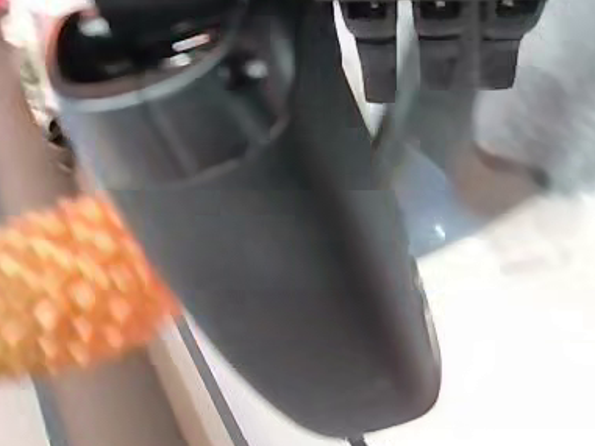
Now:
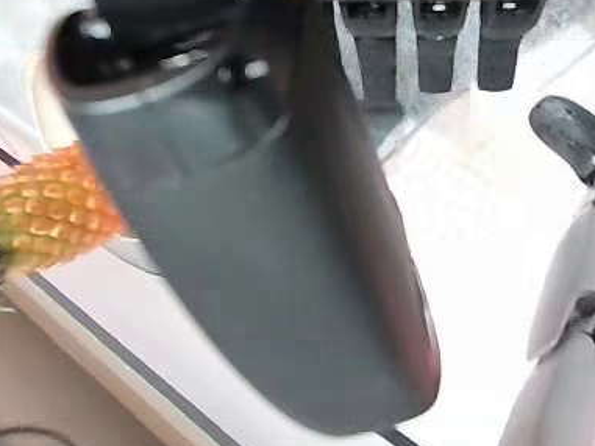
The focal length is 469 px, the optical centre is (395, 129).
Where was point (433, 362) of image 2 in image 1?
on the gripper
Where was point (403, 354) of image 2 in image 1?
on the gripper
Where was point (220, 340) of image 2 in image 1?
on the gripper
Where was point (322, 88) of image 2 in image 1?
on the gripper
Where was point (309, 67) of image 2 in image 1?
on the gripper
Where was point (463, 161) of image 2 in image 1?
out of view
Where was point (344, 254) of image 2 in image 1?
on the gripper
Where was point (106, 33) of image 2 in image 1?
on the gripper
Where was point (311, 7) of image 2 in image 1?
on the gripper
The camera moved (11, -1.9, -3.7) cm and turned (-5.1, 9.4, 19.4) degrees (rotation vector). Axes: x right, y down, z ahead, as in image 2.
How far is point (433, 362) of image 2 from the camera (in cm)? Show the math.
In image 1: it moves with the camera, so can't triangulate
Depth by eye: about 9.3 cm
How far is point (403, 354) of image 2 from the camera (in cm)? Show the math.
In image 1: it moves with the camera, so can't triangulate
Depth by eye: about 8.3 cm
